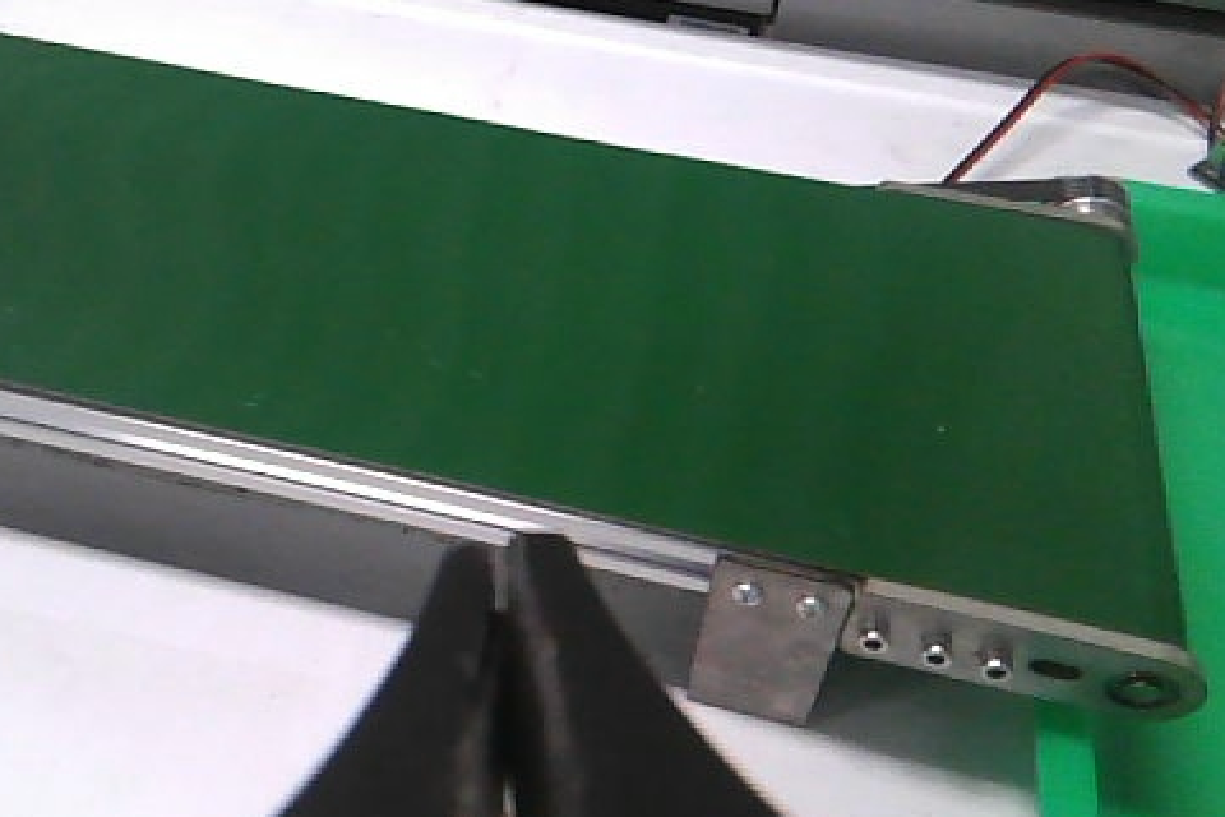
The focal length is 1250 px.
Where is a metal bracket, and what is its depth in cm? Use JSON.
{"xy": [772, 637], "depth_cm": 32.2}
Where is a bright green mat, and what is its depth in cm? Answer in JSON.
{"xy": [1221, 376], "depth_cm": 44.6}
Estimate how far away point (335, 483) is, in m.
0.33
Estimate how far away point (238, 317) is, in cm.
35.8
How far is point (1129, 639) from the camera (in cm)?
29.3
